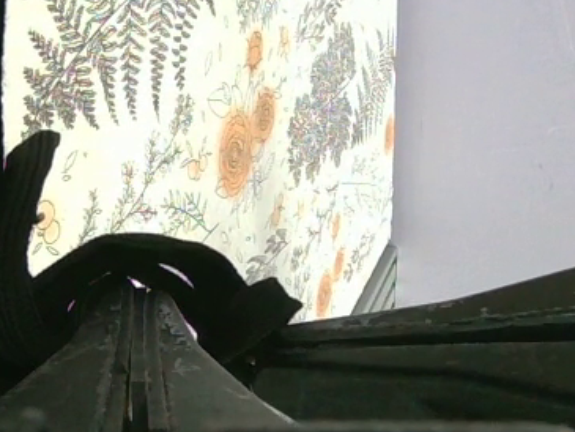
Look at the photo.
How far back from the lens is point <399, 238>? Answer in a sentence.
The camera depth at point <399, 238> is 791 millimetres.

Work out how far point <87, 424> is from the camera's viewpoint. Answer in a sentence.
The photo places point <87, 424> at a depth of 72 millimetres.

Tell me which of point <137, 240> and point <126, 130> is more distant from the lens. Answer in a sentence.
Depth comparison of point <137, 240> and point <126, 130>: the farther is point <126, 130>.

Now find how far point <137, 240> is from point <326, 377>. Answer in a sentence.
A straight line from point <326, 377> to point <137, 240> would be 46 millimetres long.

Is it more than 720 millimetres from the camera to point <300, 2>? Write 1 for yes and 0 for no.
0

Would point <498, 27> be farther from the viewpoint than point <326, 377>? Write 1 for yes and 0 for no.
1

